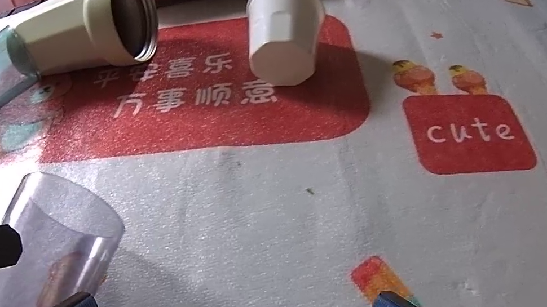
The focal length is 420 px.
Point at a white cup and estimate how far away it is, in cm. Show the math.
Location: (284, 11)
Edges: (248, 33), (318, 33)
Apparent span = 318 - 248 = 70 px
Physical span ≈ 5.2 cm
Depth = focal length · physical span / apparent span = 420 · 5.2 / 70 = 31.2 cm
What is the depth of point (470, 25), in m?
0.340
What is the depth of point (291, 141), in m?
0.281
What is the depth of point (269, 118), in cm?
29.8
